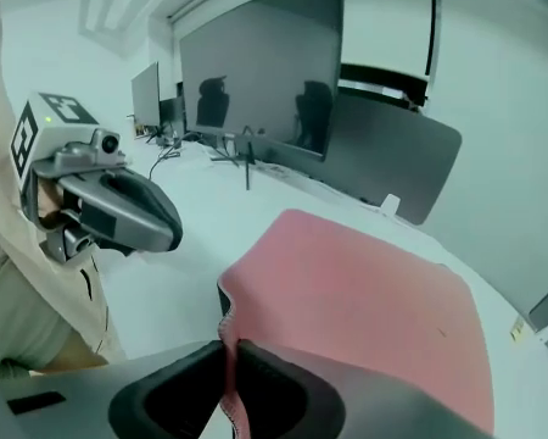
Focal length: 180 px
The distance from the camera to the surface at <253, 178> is 21.4 inches.
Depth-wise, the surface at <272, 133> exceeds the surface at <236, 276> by 8.2 inches.
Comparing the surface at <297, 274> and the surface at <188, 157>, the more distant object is the surface at <188, 157>.
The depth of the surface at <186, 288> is 8.1 inches.
